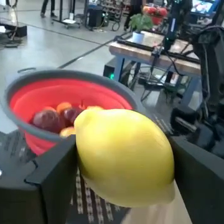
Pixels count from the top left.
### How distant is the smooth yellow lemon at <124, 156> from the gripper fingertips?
approx. 1.1 inches

